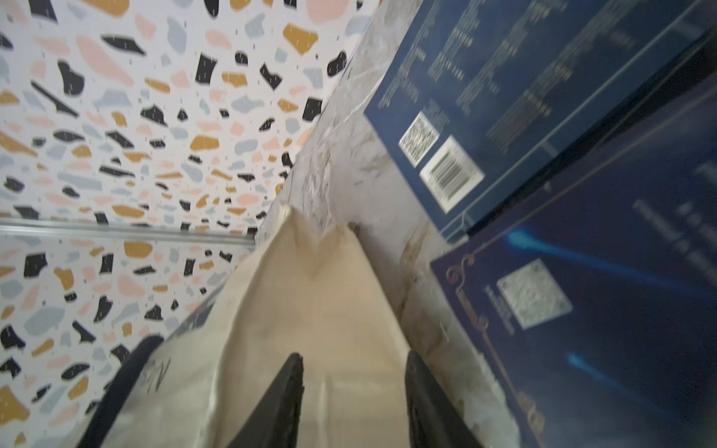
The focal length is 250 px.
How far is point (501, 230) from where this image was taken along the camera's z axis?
122 millimetres

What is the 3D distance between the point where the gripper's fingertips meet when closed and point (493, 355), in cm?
7.2

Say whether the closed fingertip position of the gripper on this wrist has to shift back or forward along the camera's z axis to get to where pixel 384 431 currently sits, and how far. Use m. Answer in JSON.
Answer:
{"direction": "forward", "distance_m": 0.062}

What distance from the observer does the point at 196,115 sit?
1.582ft

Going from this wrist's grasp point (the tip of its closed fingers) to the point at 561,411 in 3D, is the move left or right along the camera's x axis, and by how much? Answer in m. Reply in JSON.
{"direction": "right", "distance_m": 0.082}

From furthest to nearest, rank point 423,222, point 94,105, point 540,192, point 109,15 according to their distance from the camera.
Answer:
1. point 94,105
2. point 109,15
3. point 423,222
4. point 540,192

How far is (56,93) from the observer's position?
0.403 metres

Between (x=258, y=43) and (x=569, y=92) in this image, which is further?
(x=258, y=43)

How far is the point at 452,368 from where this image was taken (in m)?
0.212

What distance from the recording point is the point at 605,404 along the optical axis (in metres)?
0.089

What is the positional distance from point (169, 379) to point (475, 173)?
0.250m

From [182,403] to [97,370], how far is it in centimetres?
66.5

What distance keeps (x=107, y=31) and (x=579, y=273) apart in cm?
57.3

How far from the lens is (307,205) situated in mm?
496

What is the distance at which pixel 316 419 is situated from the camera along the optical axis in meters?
0.154

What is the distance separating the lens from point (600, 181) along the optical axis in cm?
9.4

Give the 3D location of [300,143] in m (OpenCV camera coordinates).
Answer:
(-0.124, -0.174, 0.587)

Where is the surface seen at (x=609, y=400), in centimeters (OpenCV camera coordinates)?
(9.1, 5.9, 8.9)

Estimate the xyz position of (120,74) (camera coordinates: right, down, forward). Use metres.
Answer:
(-0.373, -0.221, 0.400)

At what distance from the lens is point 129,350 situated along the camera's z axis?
612 mm

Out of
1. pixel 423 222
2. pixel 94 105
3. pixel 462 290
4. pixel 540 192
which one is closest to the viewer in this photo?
pixel 540 192

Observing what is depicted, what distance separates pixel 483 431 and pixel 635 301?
0.157 meters

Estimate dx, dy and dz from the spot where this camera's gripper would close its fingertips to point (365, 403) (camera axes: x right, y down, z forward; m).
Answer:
(0.007, 0.061, 0.072)

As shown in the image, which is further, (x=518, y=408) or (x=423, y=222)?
(x=423, y=222)

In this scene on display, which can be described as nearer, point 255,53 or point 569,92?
point 569,92

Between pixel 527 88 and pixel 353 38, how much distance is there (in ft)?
1.265
